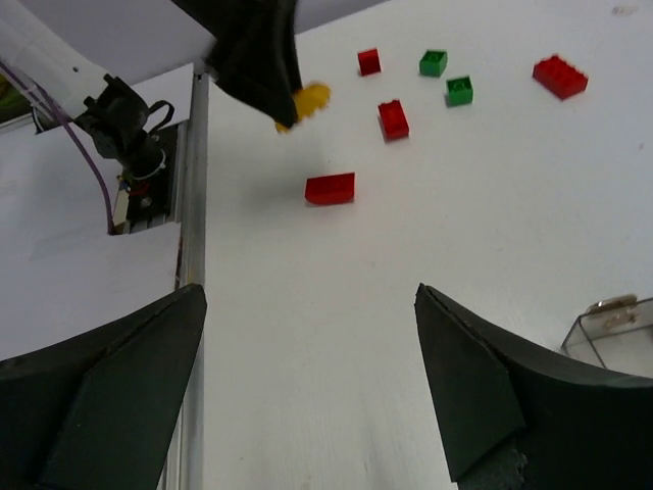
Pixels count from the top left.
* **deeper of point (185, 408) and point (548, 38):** Point (548, 38).
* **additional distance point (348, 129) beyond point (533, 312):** 20.9 centimetres.
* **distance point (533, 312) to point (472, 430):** 32.3 centimetres.
